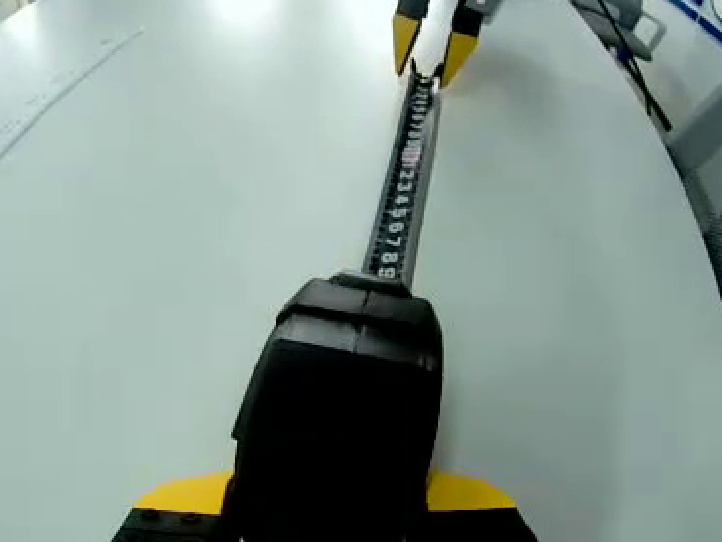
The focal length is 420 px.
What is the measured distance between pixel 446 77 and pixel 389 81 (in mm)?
48

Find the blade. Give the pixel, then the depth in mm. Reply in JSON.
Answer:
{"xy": [399, 188], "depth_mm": 229}

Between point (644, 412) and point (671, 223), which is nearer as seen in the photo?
point (644, 412)

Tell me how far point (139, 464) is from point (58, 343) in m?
0.08

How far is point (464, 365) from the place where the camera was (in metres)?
0.18

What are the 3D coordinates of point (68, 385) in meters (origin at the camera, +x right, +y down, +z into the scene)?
(-0.137, 0.054, 0.155)

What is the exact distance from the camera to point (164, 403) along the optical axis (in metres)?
0.16

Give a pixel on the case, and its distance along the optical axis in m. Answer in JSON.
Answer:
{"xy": [336, 422], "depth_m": 0.079}

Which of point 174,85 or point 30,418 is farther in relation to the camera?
point 174,85

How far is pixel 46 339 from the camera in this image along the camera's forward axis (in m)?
0.17

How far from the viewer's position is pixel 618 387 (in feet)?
0.57

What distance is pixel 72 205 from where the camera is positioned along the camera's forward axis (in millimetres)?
220

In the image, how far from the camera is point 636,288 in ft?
0.69

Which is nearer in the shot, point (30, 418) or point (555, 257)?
point (30, 418)

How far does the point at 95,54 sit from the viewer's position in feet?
1.19

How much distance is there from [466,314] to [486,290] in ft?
0.06

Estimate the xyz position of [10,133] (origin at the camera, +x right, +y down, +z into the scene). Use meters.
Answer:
(-0.329, -0.135, 0.273)

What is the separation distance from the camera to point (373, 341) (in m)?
0.09

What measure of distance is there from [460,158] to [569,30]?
41.7 centimetres
